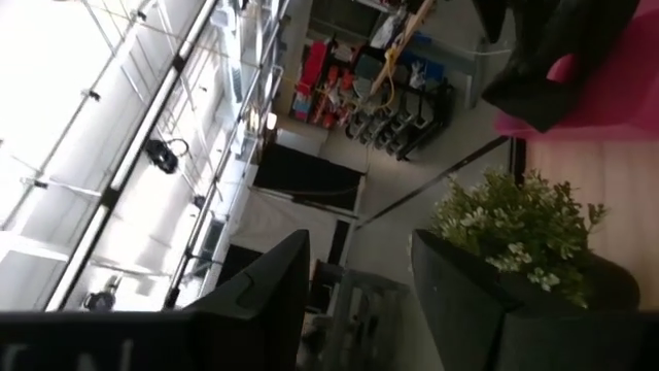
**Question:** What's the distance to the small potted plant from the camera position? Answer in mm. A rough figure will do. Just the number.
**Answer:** 278

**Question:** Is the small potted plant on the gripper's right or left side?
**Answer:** right

